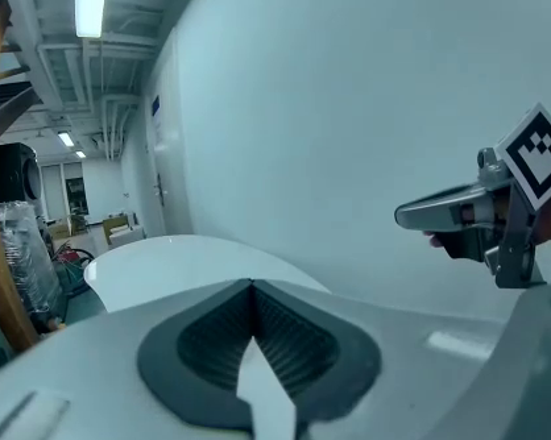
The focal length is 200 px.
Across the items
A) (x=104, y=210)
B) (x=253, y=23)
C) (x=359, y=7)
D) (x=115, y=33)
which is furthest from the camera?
(x=104, y=210)

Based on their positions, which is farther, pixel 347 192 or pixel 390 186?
pixel 347 192

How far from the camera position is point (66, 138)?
2.104 meters

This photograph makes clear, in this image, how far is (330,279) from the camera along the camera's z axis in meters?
0.572

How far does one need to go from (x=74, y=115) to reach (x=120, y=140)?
1040 millimetres

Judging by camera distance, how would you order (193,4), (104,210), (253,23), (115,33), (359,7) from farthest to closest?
(104,210)
(115,33)
(193,4)
(253,23)
(359,7)

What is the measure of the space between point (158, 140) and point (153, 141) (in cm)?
21.4

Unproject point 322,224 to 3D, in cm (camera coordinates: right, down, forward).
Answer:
(12.7, 1.4, 54.4)

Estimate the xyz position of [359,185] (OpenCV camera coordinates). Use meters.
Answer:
(0.193, -0.075, 0.441)

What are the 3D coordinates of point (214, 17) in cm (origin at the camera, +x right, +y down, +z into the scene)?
(-25.0, -88.3, 57.1)

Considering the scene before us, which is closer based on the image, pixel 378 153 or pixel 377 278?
pixel 378 153

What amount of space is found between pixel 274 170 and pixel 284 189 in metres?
0.066

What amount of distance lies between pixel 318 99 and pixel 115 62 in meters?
2.112

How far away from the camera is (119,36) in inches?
31.37

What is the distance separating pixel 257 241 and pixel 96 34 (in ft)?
5.547

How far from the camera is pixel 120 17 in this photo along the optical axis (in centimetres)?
75.9

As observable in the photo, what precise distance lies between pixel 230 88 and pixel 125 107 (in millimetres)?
2394

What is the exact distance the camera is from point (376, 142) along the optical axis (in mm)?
384

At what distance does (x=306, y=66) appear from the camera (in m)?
0.421

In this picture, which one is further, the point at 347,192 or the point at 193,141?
the point at 193,141

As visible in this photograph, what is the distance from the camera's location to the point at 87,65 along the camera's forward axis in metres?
0.919

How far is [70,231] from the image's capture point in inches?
125.41

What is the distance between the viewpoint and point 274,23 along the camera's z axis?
42.0 centimetres
